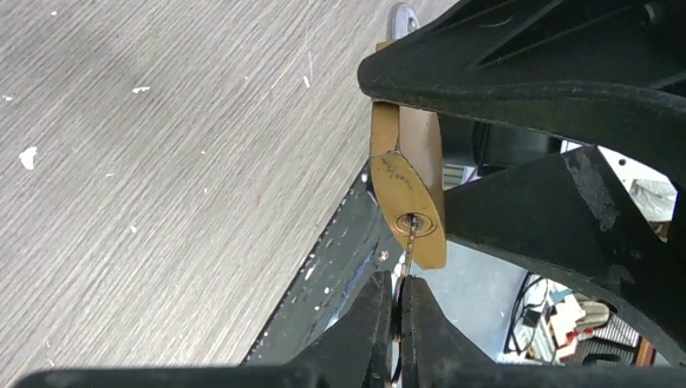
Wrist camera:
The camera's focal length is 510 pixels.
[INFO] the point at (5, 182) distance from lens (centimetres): 25
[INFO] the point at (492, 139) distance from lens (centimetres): 43
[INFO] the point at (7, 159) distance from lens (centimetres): 25
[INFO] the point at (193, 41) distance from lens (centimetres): 31
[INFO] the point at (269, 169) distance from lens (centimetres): 37
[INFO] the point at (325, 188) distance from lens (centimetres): 41
